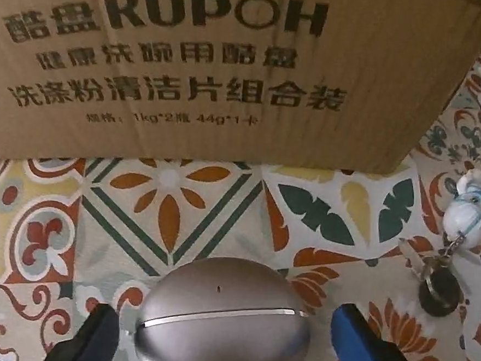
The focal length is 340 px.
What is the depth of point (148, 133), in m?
0.144
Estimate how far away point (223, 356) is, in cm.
10.5
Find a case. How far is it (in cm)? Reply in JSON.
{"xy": [223, 330], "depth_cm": 10.7}
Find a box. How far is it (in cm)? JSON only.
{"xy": [196, 7], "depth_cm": 8.4}
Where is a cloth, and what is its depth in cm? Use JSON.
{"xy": [174, 188], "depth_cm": 16.0}
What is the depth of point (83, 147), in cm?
15.6
